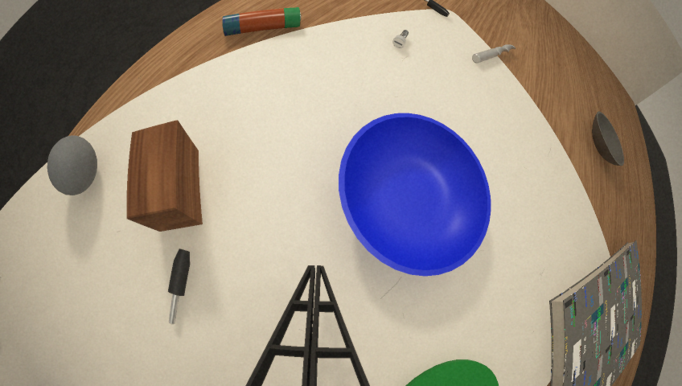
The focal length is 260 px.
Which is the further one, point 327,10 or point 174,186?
point 327,10

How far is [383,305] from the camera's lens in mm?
138

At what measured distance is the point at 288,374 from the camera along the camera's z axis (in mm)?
118

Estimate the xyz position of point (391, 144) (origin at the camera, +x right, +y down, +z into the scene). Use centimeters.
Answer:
(3.1, -3.0, 15.9)

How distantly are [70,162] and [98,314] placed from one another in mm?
96

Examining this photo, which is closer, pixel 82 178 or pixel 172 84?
pixel 82 178

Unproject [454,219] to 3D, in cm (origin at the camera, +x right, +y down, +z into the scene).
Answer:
(7.1, 1.7, 15.3)

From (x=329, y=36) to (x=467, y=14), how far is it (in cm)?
21.3

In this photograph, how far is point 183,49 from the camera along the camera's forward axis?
17.2 cm

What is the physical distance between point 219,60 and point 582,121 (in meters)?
0.439

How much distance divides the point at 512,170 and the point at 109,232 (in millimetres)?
301

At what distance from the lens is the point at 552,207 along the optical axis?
0.184 metres

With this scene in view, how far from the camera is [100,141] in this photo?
135 mm

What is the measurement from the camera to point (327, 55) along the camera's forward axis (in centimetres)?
18.6

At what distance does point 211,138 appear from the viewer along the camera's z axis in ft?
0.495

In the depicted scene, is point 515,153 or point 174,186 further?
point 515,153

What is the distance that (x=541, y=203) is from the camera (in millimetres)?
182
